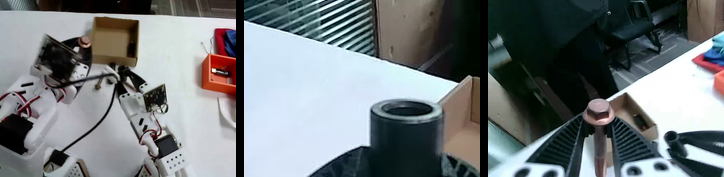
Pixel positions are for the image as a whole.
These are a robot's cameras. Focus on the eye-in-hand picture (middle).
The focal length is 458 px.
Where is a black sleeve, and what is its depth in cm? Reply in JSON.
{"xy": [403, 156], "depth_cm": 12.0}
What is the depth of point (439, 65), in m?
1.519
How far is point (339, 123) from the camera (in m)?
0.449
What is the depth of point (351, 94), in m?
0.495
